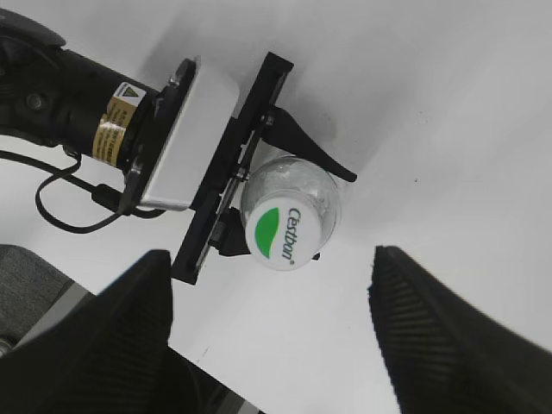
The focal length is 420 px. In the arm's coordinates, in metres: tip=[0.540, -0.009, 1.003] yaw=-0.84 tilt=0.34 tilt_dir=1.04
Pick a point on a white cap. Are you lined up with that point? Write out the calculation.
White cap: pixel (282, 228)
Going straight down, the gripper lands at: (285, 241)
Offset right in the image ~ -0.002 m
Offset up in the image ~ 0.006 m
Image right, in the arm's axes = (cos(yaw), sin(yaw)) = (cos(-0.84), sin(-0.84)) = (0.667, -0.745)
Image up, in the arm's axes = (-sin(yaw), cos(yaw)) = (0.745, 0.667)
Move = offset right * image right + offset up * image up = -0.002 * (0.667, -0.745) + 0.006 * (0.745, 0.667) = (0.003, 0.005) m
Target = tip + move = (0.540, -0.009) + (0.003, 0.005) = (0.543, -0.004) m
Distance to move = sqrt(0.003**2 + 0.005**2) = 0.006 m
Lined up (within 0.02 m)? 0.006 < 0.02, so yes
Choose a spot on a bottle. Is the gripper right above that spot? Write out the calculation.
Bottle: pixel (290, 197)
Going straight down, the gripper lands at: (285, 241)
Offset right in the image ~ 0.002 m
Offset up in the image ~ 0.017 m
Image right, in the arm's axes = (cos(yaw), sin(yaw)) = (cos(-0.84), sin(-0.84)) = (0.667, -0.745)
Image up, in the arm's axes = (-sin(yaw), cos(yaw)) = (0.745, 0.667)
Move = offset right * image right + offset up * image up = 0.002 * (0.667, -0.745) + 0.017 * (0.745, 0.667) = (0.014, 0.010) m
Target = tip + move = (0.540, -0.009) + (0.014, 0.010) = (0.554, 0.001) m
Distance to move = sqrt(0.014**2 + 0.010**2) = 0.017 m
Lined up (within 0.02 m)? 0.017 < 0.02, so yes
